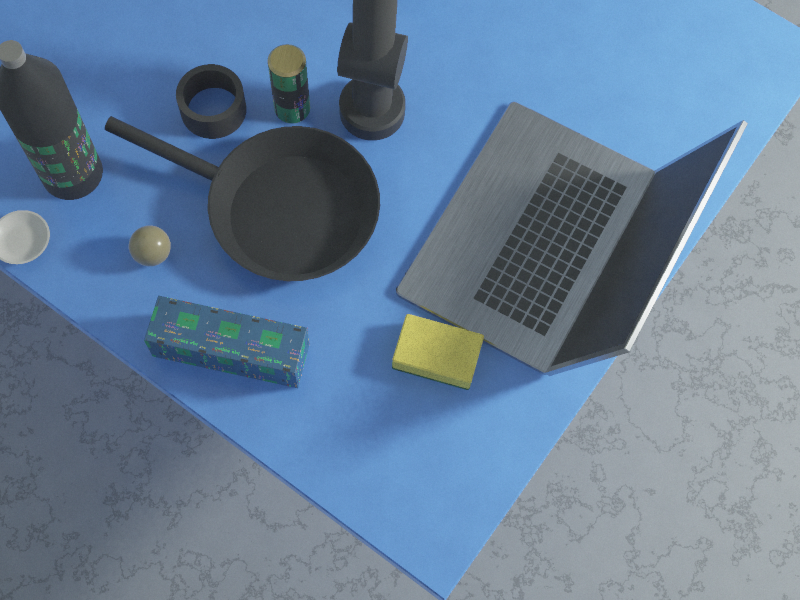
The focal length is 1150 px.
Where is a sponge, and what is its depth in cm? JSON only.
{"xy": [437, 351], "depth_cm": 153.7}
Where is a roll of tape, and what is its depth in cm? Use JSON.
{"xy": [207, 81], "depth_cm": 169.8}
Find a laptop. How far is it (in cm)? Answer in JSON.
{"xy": [560, 241], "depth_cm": 162.6}
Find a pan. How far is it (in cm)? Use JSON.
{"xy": [283, 199], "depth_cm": 164.8}
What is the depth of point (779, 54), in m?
1.764
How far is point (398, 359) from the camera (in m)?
1.531
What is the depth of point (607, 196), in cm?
165.4
